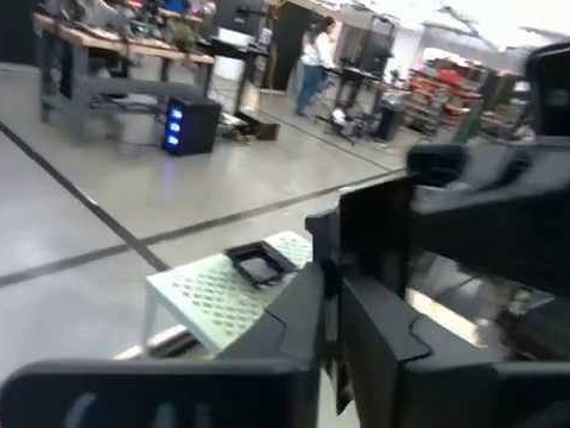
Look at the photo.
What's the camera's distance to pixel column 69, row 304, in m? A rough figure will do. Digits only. 1.7
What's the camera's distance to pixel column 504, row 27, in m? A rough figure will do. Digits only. 4.7
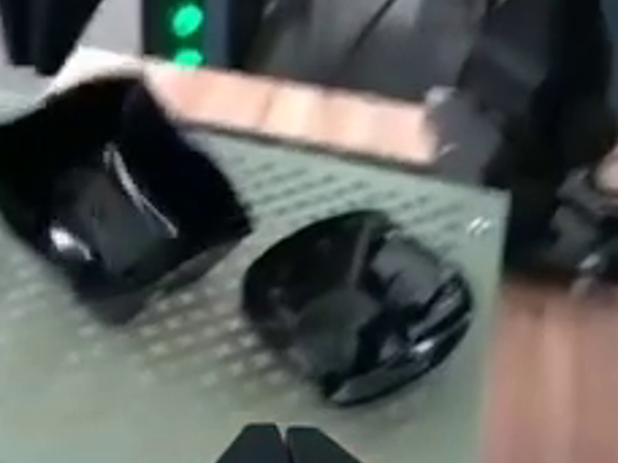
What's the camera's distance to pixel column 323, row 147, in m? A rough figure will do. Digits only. 0.8
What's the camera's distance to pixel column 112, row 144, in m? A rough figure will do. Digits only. 0.4
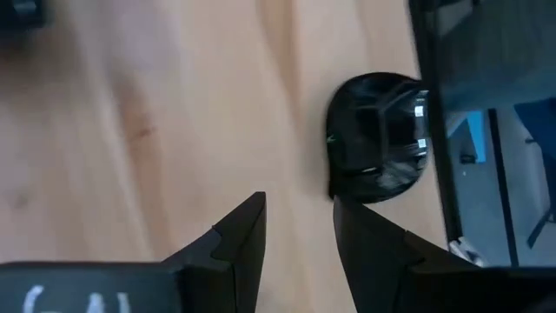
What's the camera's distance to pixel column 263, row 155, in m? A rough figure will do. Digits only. 0.2
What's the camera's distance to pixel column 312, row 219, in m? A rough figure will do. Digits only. 0.2
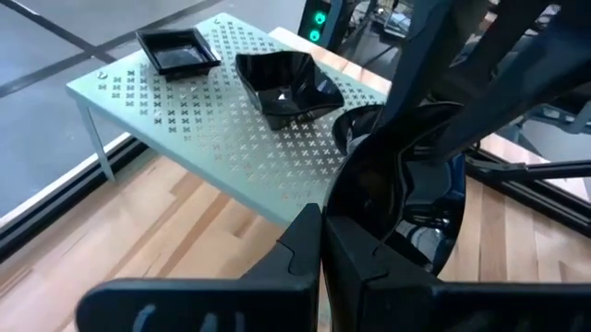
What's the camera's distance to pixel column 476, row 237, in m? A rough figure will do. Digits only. 0.5
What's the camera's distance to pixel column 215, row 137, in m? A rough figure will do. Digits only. 0.3
